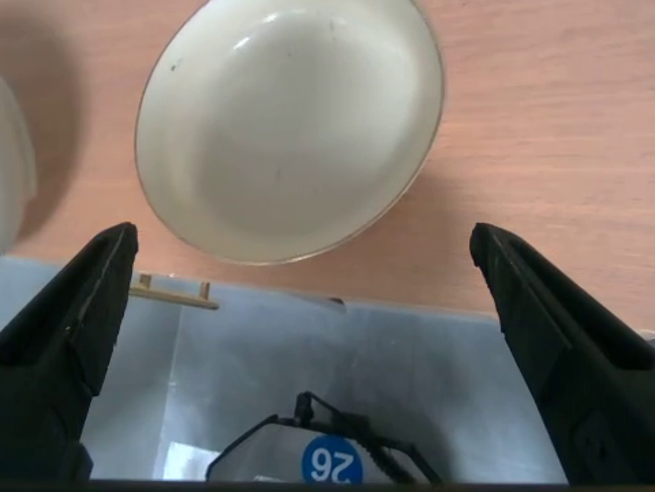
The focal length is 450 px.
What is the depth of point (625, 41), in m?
0.173
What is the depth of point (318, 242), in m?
0.184
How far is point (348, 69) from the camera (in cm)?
21.1
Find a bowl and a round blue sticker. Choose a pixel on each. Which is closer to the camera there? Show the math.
Bowl: pixel (292, 104), depth ~ 22.1 cm
Round blue sticker: pixel (332, 465), depth ~ 68.7 cm
Depths: 22.1 < 68.7
Answer: bowl
